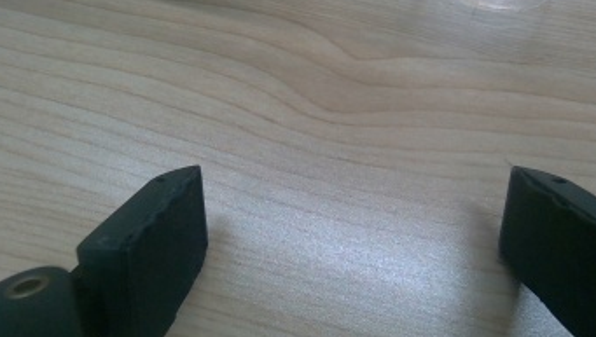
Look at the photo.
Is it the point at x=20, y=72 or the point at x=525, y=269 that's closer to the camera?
The point at x=525, y=269.

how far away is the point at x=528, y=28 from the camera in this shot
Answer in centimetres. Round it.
Around 14 cm.

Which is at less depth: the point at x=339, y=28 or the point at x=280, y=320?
The point at x=280, y=320.

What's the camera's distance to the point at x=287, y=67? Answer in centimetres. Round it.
Around 13 cm.

